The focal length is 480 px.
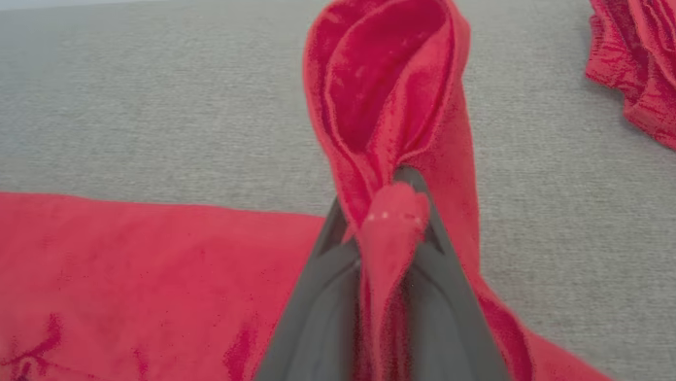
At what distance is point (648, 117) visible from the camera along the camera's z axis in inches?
8.43

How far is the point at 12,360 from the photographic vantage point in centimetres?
17.4

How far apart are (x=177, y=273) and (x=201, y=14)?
27.0cm

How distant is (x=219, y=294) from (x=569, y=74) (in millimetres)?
224

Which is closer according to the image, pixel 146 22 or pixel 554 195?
pixel 554 195

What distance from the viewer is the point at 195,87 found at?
0.299 m

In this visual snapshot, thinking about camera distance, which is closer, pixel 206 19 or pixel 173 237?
pixel 173 237

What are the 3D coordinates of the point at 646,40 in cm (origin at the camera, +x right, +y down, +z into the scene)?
(15.4, -7.4, 21.5)

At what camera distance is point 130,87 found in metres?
0.308

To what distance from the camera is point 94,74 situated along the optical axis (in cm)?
32.6

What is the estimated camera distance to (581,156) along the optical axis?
8.79 inches

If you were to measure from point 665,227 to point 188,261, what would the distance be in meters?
0.196

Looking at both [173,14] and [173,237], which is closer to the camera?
[173,237]

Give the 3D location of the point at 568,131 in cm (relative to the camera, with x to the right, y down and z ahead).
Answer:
(12.0, -3.0, 23.5)

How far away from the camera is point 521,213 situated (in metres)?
0.209

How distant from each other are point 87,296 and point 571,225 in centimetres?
19.1

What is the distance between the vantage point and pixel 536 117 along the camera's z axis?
0.245m

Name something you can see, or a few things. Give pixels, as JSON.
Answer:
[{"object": "pinched cloth", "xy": [389, 102]}]
